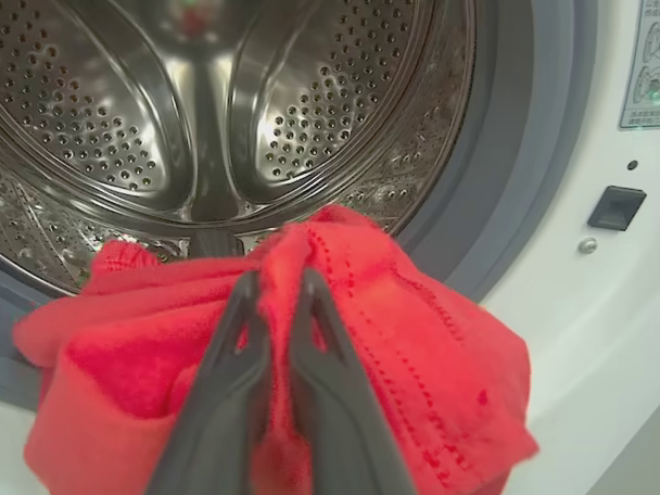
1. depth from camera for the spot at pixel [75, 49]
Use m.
0.51 m
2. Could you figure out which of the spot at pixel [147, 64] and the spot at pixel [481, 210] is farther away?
The spot at pixel [147, 64]
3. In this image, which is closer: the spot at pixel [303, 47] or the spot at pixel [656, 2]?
The spot at pixel [656, 2]
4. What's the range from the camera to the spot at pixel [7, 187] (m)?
0.51 m
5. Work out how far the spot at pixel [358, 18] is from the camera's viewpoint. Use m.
0.54 m
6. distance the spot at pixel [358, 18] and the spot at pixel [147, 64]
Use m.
0.22 m
